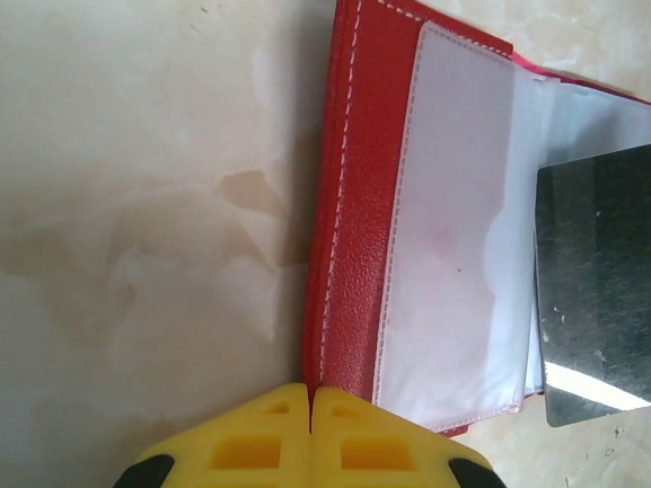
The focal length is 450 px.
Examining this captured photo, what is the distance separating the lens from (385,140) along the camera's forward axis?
0.09 m

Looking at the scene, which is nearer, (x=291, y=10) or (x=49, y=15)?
(x=49, y=15)

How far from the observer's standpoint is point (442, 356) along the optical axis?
10.9 cm

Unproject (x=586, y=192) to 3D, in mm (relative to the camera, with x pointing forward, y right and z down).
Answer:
(125, 72, -14)

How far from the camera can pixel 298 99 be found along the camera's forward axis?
0.284 ft

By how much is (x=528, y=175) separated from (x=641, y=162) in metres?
0.03

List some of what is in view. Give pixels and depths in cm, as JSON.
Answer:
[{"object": "dark card", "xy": [608, 278], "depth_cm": 12.7}]

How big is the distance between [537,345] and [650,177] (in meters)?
0.06

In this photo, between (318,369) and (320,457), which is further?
(318,369)

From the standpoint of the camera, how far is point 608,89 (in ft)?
0.52

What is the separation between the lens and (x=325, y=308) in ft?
0.28

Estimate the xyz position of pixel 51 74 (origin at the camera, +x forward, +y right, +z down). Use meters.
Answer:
(0.062, -0.039, -0.024)

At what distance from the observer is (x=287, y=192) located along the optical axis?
3.45 inches

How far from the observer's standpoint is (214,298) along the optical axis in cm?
8.1

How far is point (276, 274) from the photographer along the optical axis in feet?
0.29

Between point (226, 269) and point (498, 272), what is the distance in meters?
0.07

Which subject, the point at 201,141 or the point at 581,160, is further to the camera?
the point at 581,160

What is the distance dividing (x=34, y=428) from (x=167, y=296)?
28 millimetres
